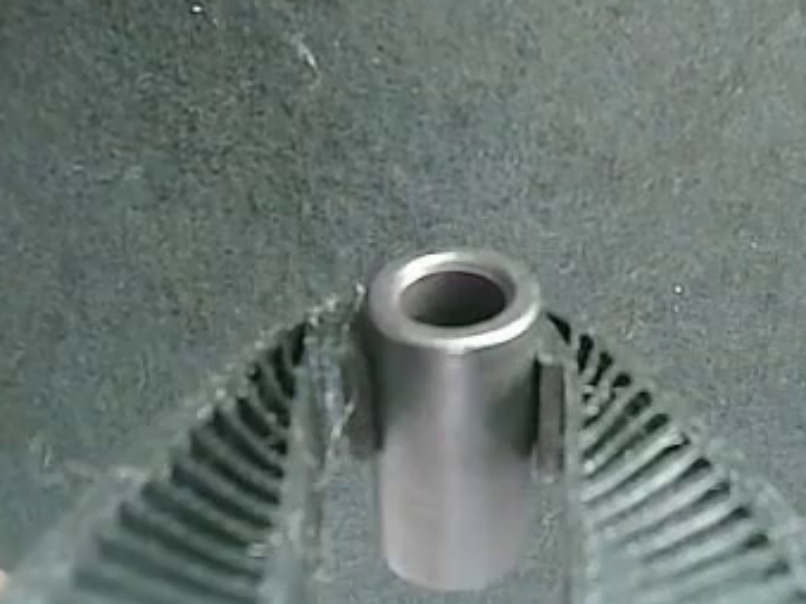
Do you know how wide the upright sleeve located at column 455, row 467 is in cm? Roughly is fine.

Somewhere near 2 centimetres.

Please tell me how long the upright sleeve located at column 455, row 467 is. Report lengths in cm. Roughly is fine.

I'd say 4 centimetres.

What's the range from the camera to the upright sleeve located at column 455, row 467 in cm? Roughly is fine.

It's about 12 centimetres away.

